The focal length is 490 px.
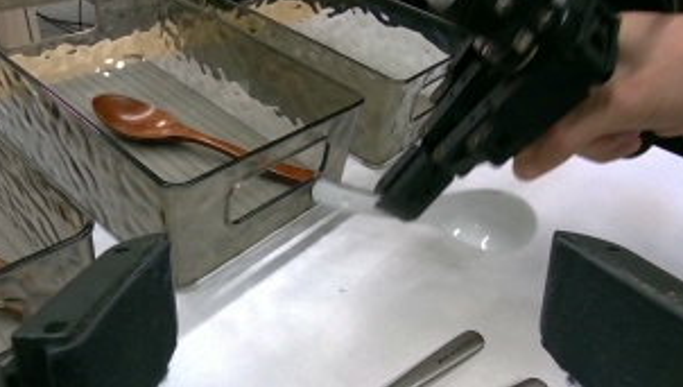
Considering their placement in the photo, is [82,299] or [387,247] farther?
[387,247]

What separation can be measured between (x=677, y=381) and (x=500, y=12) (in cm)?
17.7

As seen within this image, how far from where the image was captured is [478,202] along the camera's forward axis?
0.368 metres

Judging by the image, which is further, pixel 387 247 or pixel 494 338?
pixel 387 247

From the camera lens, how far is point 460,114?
26.7 centimetres

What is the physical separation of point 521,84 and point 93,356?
8.01 inches

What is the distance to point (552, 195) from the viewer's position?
1.371 feet

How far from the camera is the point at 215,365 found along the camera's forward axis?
23.8 centimetres

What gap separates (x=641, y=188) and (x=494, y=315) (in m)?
0.247

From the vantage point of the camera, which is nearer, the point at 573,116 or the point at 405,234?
the point at 573,116

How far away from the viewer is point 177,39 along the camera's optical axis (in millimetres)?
421

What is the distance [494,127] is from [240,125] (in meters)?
0.235

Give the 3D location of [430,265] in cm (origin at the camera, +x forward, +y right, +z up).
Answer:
(32.4, 5.9, -4.8)

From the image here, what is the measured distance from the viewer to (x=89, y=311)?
0.067 meters

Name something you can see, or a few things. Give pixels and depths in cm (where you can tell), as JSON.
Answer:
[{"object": "brown wooden spoon", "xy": [170, 127], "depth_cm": 35.7}, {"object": "white plastic spoon", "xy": [487, 218]}]

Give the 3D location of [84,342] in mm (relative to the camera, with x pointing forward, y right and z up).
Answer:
(62, -34, -20)

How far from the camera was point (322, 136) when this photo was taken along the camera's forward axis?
29.8 centimetres

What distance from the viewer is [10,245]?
0.264 meters
